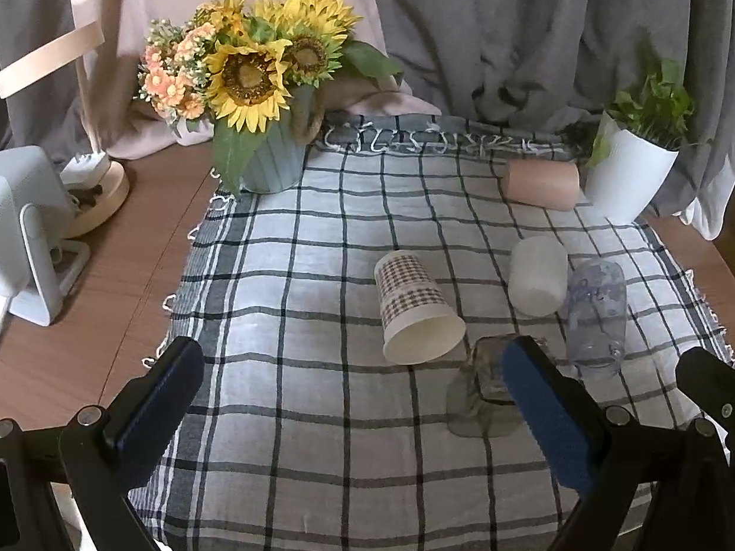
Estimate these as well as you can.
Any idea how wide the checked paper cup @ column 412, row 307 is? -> Around 0.060 m across.
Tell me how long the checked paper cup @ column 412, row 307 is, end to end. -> It comes to about 0.102 m.
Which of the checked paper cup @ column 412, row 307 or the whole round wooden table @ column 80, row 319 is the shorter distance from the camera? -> The checked paper cup is closer.
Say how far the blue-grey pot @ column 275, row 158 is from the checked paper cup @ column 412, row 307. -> Just about 0.278 m.
